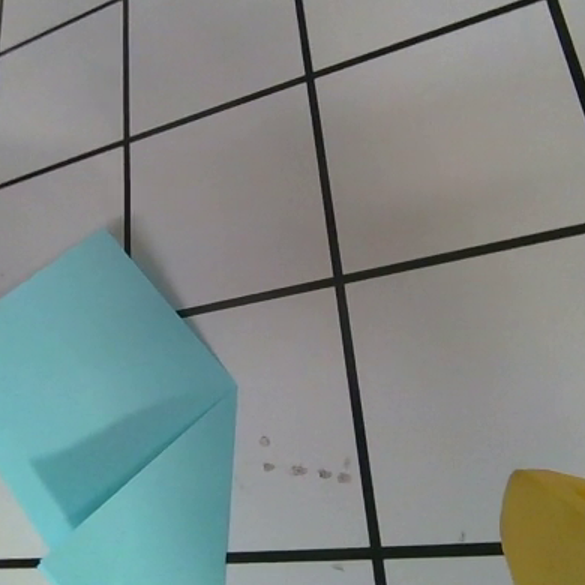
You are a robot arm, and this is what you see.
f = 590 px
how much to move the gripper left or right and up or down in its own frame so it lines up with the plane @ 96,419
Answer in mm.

It's 55 mm left and 86 mm down.

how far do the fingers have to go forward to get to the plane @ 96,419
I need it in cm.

About 12.8 cm, forward only.

